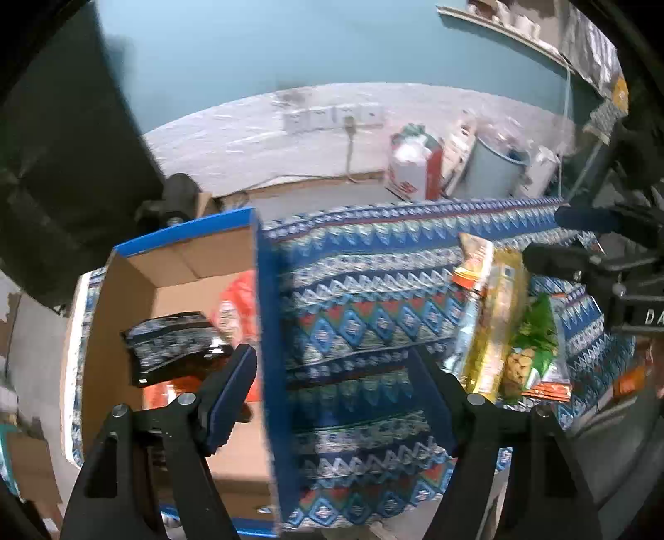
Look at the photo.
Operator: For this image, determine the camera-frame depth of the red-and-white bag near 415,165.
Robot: 68 cm
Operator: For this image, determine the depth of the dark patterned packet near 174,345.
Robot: 18 cm
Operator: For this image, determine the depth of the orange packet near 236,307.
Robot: 25 cm
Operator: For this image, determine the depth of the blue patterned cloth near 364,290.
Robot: 31 cm
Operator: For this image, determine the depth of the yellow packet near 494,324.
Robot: 24 cm
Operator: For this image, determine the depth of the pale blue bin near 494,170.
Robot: 72 cm
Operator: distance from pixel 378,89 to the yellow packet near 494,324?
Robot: 78 cm
